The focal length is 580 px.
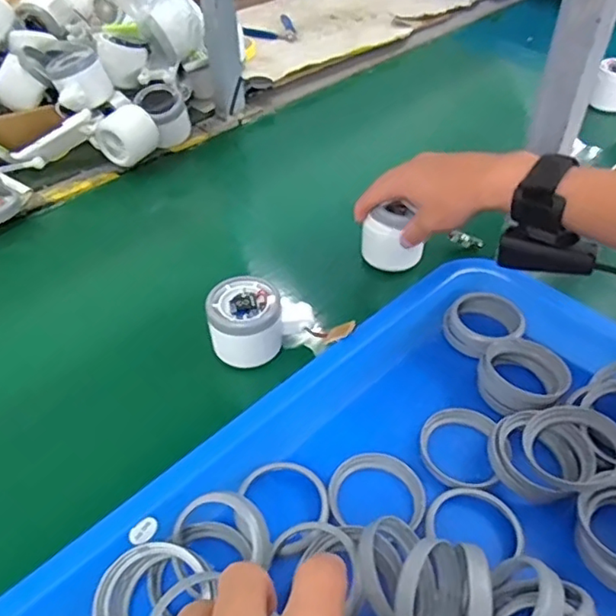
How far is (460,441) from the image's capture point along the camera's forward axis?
0.410m

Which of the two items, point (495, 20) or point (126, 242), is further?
point (495, 20)

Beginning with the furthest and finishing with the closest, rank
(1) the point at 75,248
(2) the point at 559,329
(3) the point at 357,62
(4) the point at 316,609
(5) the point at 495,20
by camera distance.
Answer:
(5) the point at 495,20 → (3) the point at 357,62 → (1) the point at 75,248 → (2) the point at 559,329 → (4) the point at 316,609

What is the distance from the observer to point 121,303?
724mm

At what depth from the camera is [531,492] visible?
1.177 ft

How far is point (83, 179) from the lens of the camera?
2.218 ft

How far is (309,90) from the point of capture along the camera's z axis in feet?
2.800

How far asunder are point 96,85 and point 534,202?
0.528 metres

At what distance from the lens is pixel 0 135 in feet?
2.237

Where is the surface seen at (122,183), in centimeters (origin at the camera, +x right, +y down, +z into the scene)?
(-22.0, -14.7, 69.0)

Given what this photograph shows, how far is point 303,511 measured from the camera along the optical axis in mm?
360

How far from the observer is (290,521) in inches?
14.09

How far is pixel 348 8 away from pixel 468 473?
975 millimetres

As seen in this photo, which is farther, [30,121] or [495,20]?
[495,20]

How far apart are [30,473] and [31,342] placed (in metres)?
0.158

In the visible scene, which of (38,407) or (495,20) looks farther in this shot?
(495,20)

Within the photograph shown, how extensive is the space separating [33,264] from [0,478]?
254mm

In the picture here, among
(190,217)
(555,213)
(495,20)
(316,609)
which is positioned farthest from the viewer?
(495,20)

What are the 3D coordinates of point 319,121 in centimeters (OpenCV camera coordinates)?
(1.6, -27.7, 86.8)

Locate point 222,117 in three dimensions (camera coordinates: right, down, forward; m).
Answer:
(-0.113, -0.252, 0.771)

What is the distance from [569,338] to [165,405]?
1.659 ft

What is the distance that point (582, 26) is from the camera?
40.0 cm

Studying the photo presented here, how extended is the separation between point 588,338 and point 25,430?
0.619 metres
